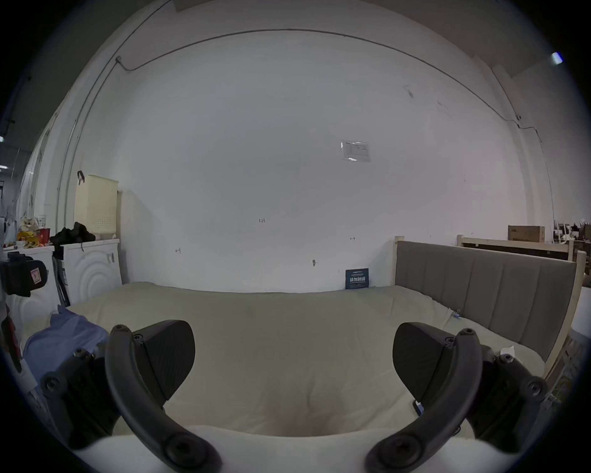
How far away does the point at (242, 121) sit from the point where this was shot?
43.7 inches.
Can you tell how far the point at (314, 179) is from the camera?
45.6 inches.
What depth does the camera see the point at (319, 175) at?
45.6 inches.
Which of the point at (242, 274) and the point at (335, 342) is at the greater distance from the camera?
The point at (242, 274).
Give me the depth of the point at (401, 191).
46.8 inches.
Where along the depth axis is the point at (307, 93), counting from the camera?
44.1 inches.
